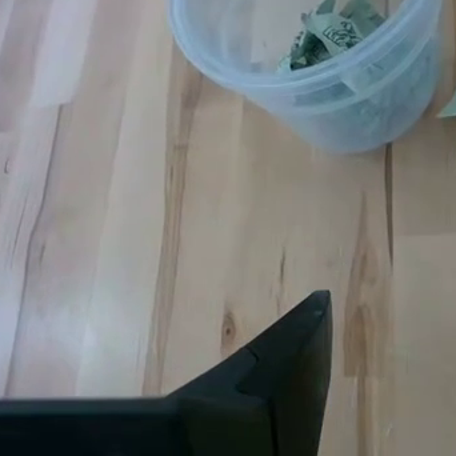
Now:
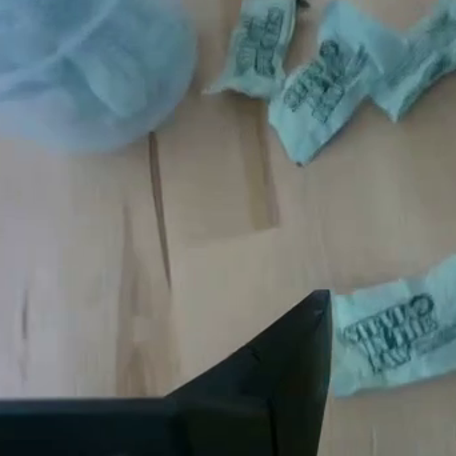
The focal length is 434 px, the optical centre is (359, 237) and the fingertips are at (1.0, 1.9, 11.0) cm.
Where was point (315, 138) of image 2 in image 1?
out of view
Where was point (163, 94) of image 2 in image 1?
[405, 113]
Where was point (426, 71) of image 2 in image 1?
out of view
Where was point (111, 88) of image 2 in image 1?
[369, 105]
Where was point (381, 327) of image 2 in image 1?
out of view
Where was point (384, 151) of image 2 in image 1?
out of view
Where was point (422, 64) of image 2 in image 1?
out of view
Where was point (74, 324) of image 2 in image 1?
[316, 279]
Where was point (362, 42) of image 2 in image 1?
out of view
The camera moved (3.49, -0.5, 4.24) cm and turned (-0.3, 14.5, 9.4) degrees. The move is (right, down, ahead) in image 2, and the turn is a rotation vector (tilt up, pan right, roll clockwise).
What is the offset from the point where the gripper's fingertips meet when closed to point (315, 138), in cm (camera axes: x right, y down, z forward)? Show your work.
In image 1: out of view, so can't triangulate
Estimated depth ≈ 16.0 cm
Right of the camera = (x − centre x) × depth ÷ focal length = (315 − 359) × 16.0 ÷ 434 = -1.6 cm
Down from the camera = (y − centre y) × depth ÷ focal length = (138 − 237) × 16.0 ÷ 434 = -3.6 cm
From the fingertips = (right, down, depth) − fingertips = (-1.6, -3.6, 16.0) − (1.0, 1.9, 11.0) = (-2.6, -5.5, 5.0) cm
Is that point where the fingertips would close? no
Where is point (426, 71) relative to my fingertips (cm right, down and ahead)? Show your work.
In image 1: out of view, so can't triangulate
Estimated depth ≈ 15.9 cm
Right of the camera = (x − centre x) × depth ÷ focal length = (426 − 359) × 15.9 ÷ 434 = 2.5 cm
Down from the camera = (y − centre y) × depth ÷ focal length = (71 − 237) × 15.9 ÷ 434 = -6.1 cm
From the fingertips = (right, down, depth) − fingertips = (2.5, -6.1, 15.9) − (1.0, 1.9, 11.0) = (1.5, -8.0, 4.9) cm
Is that point where the fingertips would close? no
